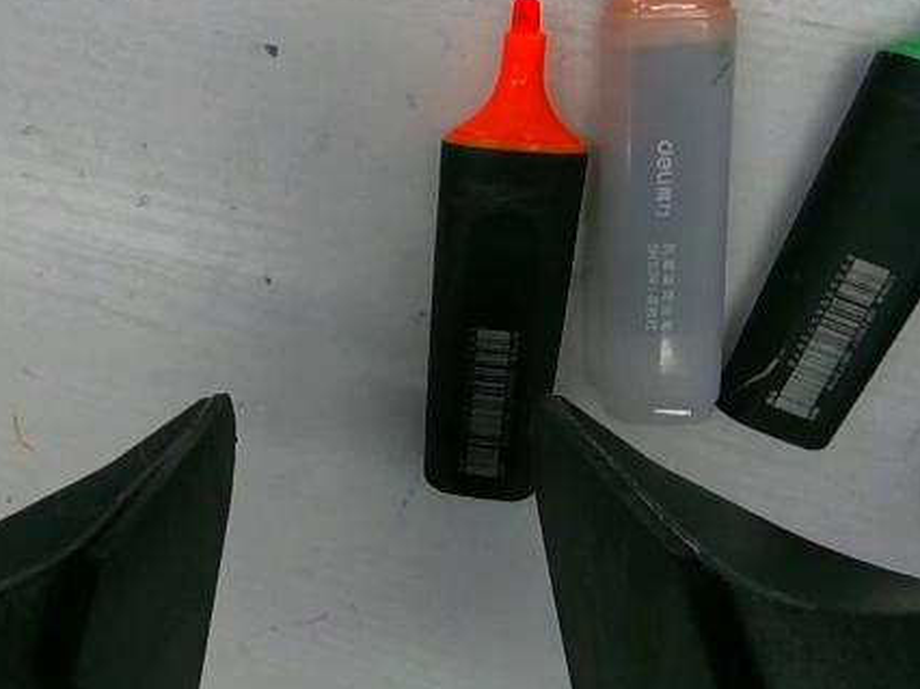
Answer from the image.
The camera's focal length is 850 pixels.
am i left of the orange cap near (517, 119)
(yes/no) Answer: Yes
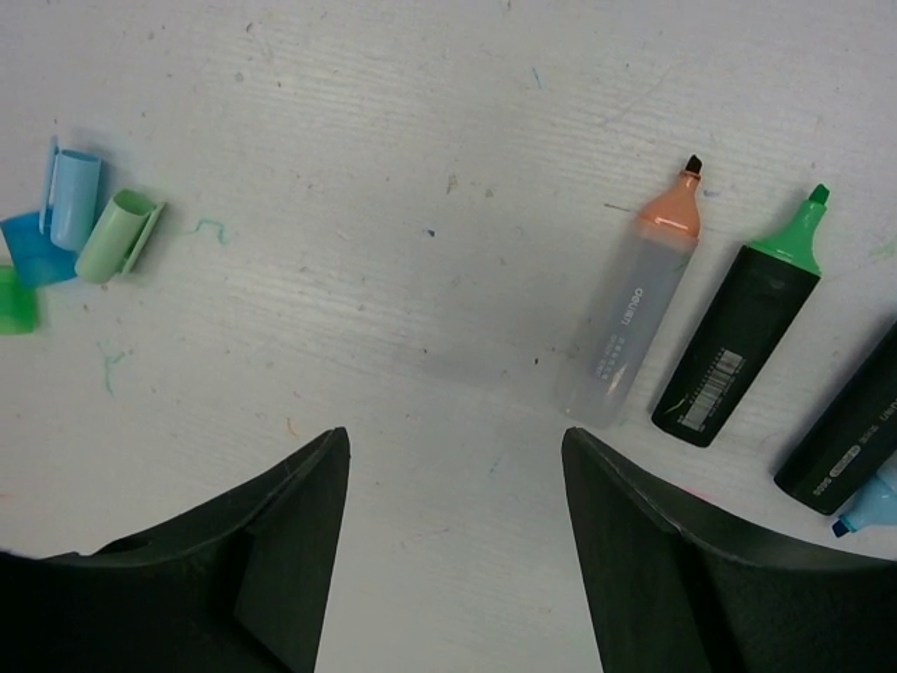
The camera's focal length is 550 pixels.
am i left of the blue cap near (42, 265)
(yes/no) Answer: No
